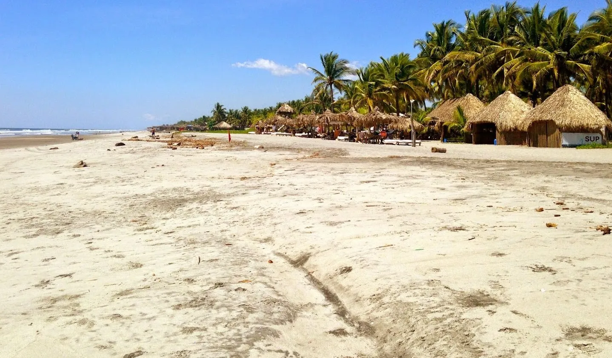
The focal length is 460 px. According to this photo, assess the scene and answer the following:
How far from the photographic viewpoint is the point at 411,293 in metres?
3.55

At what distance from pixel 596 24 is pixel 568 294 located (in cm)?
2874

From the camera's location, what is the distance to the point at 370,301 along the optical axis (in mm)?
3637

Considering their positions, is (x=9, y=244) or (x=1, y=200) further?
(x=1, y=200)

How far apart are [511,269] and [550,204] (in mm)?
3179

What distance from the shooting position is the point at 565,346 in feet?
8.36

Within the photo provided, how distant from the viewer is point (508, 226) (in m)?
5.09

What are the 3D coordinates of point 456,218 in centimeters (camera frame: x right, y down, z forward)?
(186, 48, 570)

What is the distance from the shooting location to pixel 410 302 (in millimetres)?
3400

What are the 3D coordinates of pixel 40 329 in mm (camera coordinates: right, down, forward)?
(-1795, 1016, 3113)

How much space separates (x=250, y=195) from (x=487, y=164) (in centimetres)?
758

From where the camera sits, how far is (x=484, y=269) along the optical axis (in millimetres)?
3814

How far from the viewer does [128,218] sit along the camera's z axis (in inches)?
283

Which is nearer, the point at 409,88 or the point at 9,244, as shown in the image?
the point at 9,244

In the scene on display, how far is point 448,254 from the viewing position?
4.29m

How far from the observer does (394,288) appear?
3684 millimetres

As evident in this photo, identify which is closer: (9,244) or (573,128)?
(9,244)

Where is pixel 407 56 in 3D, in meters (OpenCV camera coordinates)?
(8.72, -10.49, 39.38)

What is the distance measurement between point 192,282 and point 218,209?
11.3 feet

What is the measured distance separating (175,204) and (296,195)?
2144mm

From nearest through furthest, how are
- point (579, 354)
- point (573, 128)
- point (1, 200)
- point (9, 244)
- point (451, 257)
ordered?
1. point (579, 354)
2. point (451, 257)
3. point (9, 244)
4. point (1, 200)
5. point (573, 128)

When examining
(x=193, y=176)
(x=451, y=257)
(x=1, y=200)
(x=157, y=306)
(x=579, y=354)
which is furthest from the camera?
(x=193, y=176)

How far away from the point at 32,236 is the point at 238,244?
2.90 m
